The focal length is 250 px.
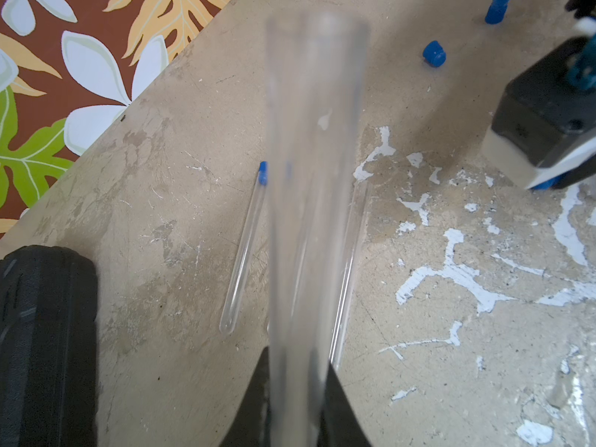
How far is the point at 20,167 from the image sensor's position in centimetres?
36.4

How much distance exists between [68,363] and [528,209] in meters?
0.401

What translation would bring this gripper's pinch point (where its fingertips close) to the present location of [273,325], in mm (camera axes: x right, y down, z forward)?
(-19, 30, 116)

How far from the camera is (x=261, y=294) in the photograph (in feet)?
0.750

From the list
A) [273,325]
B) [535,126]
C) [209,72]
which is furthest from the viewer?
[209,72]

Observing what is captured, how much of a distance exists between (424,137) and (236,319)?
0.771ft

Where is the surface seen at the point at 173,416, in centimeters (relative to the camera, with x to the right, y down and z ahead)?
(-10.6, 15.3, 21.3)

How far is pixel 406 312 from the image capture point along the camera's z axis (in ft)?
0.630

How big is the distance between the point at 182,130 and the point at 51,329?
25.0cm

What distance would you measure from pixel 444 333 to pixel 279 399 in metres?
0.157

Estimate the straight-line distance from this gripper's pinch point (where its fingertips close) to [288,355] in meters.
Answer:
0.114

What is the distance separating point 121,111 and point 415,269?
0.497 metres

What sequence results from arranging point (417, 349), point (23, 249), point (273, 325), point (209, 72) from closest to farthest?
point (417, 349) < point (273, 325) < point (23, 249) < point (209, 72)

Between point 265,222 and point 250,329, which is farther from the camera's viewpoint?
point 265,222

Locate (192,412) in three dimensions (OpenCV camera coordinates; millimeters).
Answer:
(-88, 148, 209)

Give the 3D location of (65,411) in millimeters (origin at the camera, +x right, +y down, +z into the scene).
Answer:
(-192, 145, 204)

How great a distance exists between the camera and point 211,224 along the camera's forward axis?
0.893ft

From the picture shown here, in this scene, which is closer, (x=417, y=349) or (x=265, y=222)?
(x=417, y=349)

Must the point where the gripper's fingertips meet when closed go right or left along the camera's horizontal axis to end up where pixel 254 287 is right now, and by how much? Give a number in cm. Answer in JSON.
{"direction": "left", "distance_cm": 3.8}

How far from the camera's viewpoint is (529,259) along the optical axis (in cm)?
18.2

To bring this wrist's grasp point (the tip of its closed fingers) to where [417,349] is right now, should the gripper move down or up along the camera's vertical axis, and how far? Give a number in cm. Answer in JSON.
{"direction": "down", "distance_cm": 3.5}

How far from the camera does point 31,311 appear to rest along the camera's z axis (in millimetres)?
216

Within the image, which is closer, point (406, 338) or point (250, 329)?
point (406, 338)

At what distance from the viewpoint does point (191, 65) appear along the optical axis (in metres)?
0.396

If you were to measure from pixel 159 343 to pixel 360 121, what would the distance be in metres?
0.289

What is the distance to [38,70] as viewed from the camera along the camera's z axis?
0.328 meters

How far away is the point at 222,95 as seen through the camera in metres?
0.346
